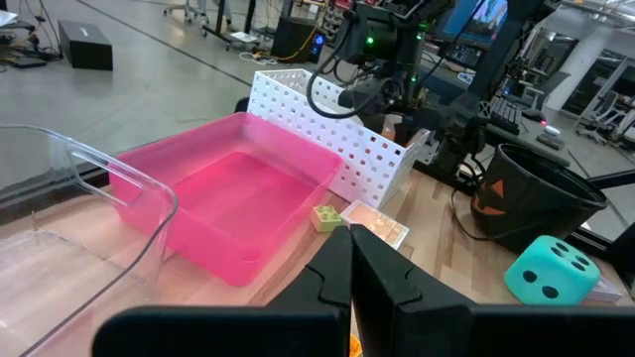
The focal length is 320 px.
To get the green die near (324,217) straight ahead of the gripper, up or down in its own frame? Down.
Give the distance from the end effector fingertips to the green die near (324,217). 32.3 centimetres.
